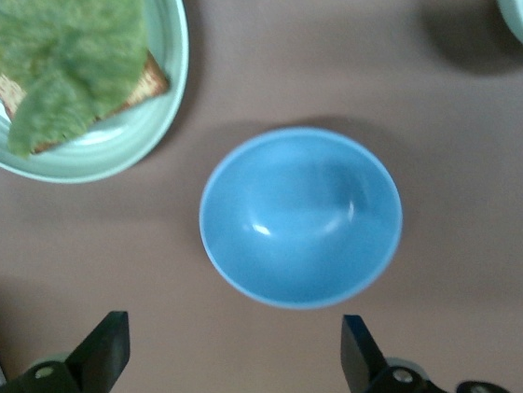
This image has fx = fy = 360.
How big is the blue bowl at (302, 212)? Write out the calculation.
Real span ~ 13.4 cm
Opposite edges: (199, 217), (401, 217)
Apparent span = 401 - 199 = 202 px
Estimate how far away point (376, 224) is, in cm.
26.1
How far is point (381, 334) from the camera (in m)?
0.348
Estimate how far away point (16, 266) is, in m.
0.336
